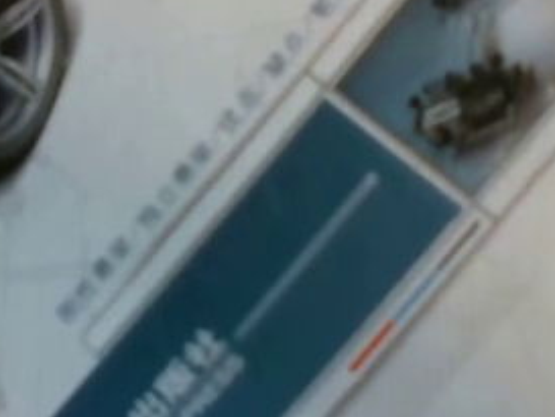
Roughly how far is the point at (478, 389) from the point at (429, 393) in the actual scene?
0.6cm
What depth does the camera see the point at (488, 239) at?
15.5cm
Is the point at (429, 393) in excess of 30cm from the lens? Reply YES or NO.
NO
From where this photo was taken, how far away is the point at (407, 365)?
15.4cm
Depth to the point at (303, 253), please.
16.0cm
